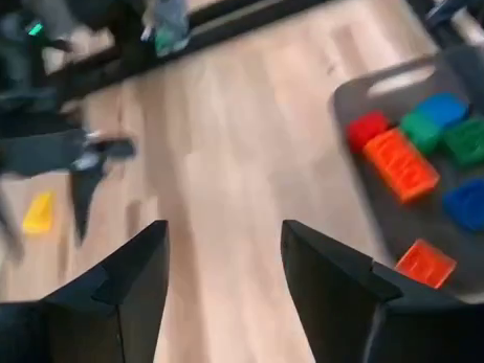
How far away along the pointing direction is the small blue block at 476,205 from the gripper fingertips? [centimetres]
16.4 centimetres

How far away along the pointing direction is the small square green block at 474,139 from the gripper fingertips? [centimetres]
20.5 centimetres

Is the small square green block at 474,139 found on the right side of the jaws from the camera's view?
yes

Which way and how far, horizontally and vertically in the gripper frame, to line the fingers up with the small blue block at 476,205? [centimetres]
22.6 centimetres to the right, 7.0 centimetres down

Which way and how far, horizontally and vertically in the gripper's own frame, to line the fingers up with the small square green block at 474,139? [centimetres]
24.2 centimetres to the right, 2.3 centimetres down

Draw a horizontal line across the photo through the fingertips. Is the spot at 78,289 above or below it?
below

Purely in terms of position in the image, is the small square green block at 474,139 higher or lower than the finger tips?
higher

